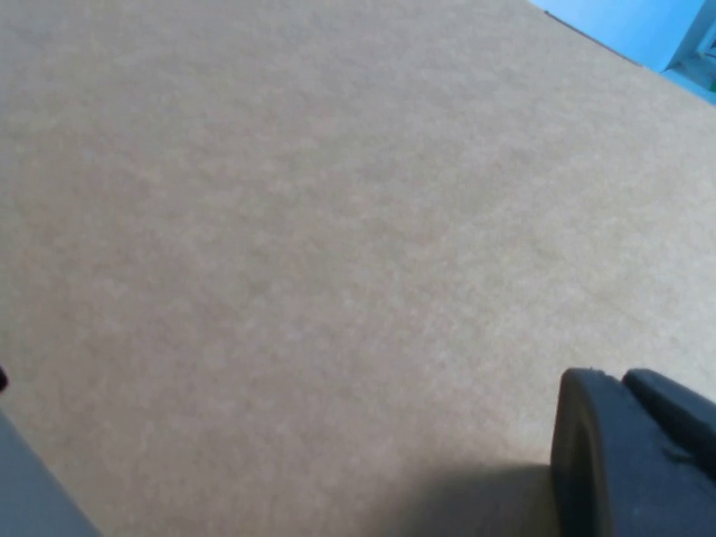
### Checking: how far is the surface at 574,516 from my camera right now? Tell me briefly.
Close to 10.5 centimetres.

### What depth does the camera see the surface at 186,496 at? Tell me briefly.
Looks like 10.4 centimetres.

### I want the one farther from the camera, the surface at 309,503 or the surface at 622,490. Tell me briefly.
The surface at 309,503.

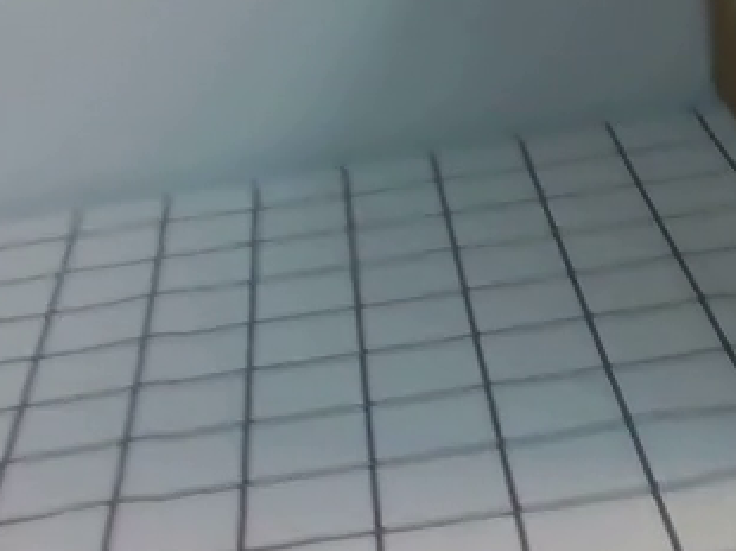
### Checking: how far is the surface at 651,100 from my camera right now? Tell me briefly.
Close to 77.2 centimetres.

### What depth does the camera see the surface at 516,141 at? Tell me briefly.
Looks like 77.6 centimetres.

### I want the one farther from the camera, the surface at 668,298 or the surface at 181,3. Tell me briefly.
The surface at 181,3.

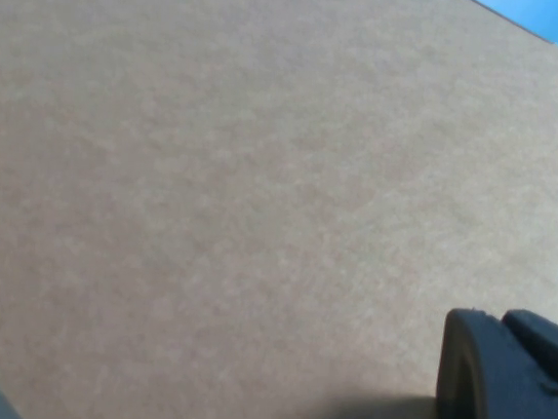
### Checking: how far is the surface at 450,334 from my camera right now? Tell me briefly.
Close to 11.2 centimetres.

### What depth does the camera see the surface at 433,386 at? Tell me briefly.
Looks like 12.0 centimetres.

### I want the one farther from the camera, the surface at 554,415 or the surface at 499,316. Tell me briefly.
The surface at 499,316.

